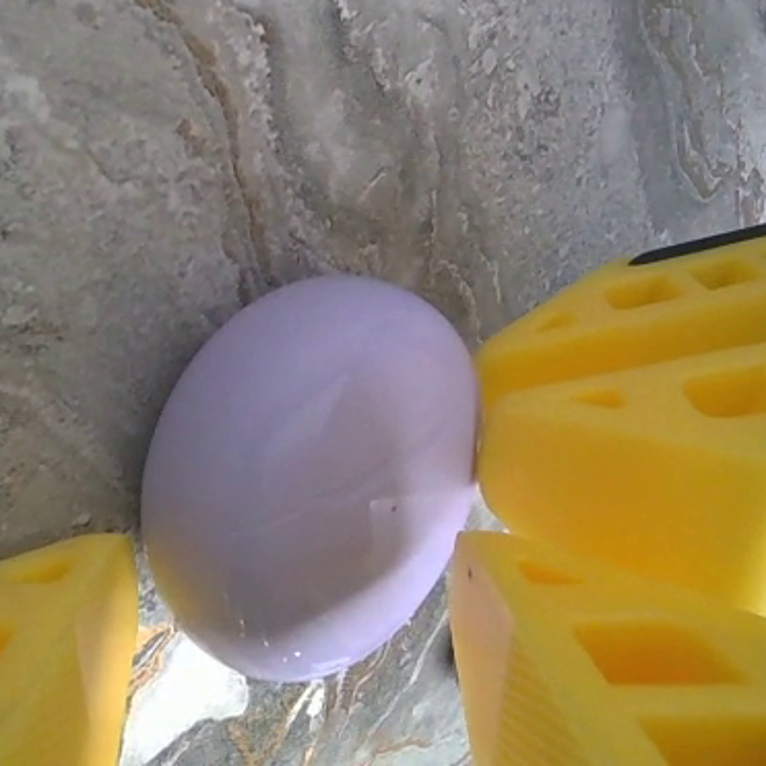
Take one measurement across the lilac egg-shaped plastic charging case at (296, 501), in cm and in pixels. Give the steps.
Physical size ≈ 4.6 cm
Endpoints: (219, 657), (403, 290)
Size in pixels = √((403 - 219)² + (657 - 290)²) = 411 px
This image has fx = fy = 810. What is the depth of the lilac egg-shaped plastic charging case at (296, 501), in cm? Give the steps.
Depth = focal length × physical size / size in pixels = 810 × 4.6 / 411 = 9.1 cm
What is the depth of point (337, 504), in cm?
8.7
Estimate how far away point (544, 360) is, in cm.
11.4
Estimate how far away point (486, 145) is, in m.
0.131
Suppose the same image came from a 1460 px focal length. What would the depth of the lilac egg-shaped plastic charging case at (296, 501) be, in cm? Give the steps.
Depth = focal length × physical size / size in pixels = 1460 × 4.6 / 411 = 16.3 cm
